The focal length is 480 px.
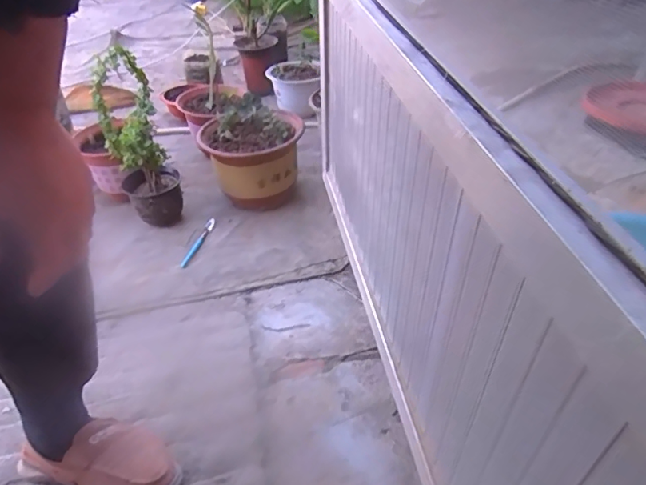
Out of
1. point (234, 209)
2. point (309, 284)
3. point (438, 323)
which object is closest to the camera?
point (438, 323)

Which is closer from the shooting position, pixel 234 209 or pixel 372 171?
pixel 372 171

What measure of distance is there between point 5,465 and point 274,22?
6.622 feet

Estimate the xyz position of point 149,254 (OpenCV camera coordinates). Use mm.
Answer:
(-462, 31, 1281)

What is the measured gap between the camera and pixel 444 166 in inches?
12.83

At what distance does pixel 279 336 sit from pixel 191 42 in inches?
88.33

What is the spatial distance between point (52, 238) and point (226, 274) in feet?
2.826

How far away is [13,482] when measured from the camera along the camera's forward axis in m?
0.639

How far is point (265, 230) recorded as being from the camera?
1.356 meters

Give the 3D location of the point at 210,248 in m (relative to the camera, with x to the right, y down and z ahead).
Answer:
(-0.314, 0.017, 1.346)

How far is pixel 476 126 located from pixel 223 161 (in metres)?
1.117

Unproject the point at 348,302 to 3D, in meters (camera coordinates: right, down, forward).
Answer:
(0.054, 0.129, 1.042)

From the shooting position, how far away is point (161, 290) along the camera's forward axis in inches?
47.36

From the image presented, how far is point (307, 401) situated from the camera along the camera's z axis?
73.7 centimetres

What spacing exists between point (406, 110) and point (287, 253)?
917mm

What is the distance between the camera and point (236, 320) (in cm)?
101.0

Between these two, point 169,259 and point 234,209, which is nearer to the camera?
point 169,259

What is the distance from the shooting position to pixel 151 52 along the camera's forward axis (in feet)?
7.914

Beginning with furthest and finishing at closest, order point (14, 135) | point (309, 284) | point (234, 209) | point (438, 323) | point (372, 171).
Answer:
point (234, 209) → point (309, 284) → point (372, 171) → point (438, 323) → point (14, 135)

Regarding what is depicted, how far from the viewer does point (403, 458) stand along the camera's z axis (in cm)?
61.3

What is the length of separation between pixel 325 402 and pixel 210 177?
1.059 metres

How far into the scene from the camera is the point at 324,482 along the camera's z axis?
1.943 ft

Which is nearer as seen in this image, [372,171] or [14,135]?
[14,135]
